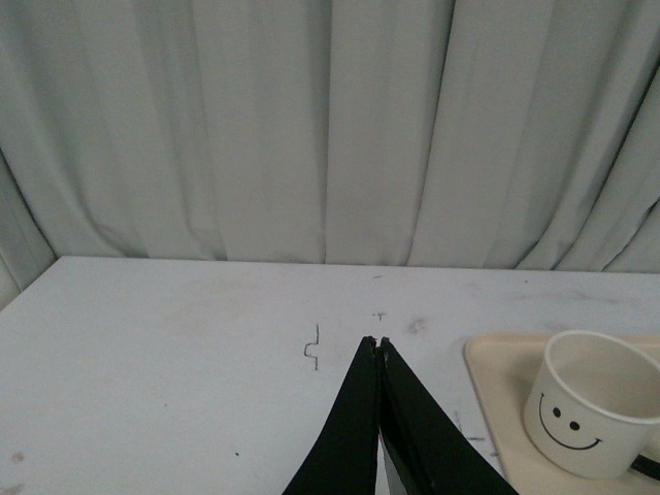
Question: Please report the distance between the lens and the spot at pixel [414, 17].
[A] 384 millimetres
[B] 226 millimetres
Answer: A

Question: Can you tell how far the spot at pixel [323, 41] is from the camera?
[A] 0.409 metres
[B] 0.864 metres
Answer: A

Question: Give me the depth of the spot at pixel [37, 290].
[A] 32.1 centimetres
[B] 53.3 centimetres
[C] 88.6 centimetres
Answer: B

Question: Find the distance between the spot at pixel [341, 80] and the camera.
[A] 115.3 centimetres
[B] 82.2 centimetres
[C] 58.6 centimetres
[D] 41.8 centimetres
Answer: D

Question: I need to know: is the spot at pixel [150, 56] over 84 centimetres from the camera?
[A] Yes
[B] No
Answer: B

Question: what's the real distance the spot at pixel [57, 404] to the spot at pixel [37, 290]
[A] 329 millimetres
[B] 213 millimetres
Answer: B

